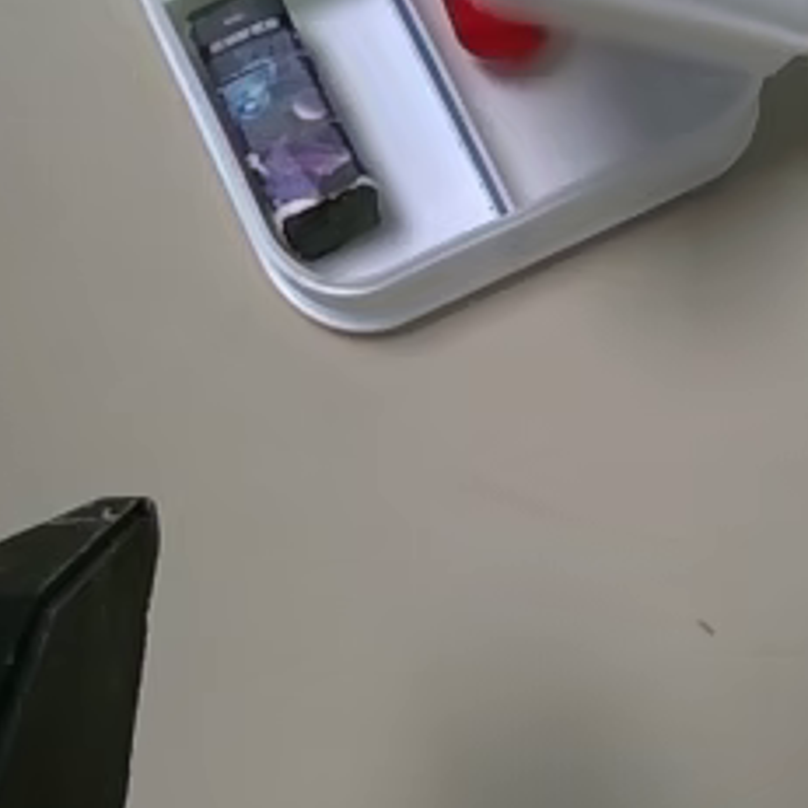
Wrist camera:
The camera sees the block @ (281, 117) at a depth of 215 mm.
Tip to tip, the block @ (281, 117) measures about 45 mm.
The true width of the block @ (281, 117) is 16 mm.
